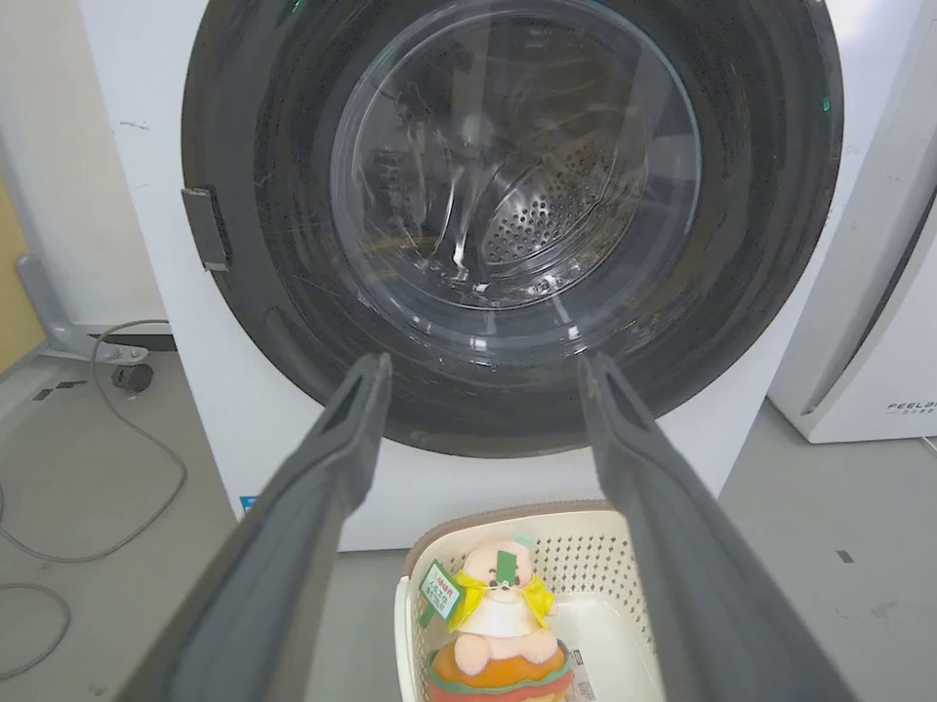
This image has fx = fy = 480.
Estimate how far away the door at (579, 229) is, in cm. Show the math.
True size ≈ 48.3 cm
Opposite edges: (191, 229), (821, 229)
Size in the image = 821 - 191 = 630 px
Depth = focal length * true size / size in the image = 480 * 48.3 / 630 = 36.8 cm
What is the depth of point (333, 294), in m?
0.410
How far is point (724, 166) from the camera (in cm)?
37.5
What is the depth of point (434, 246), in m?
0.444
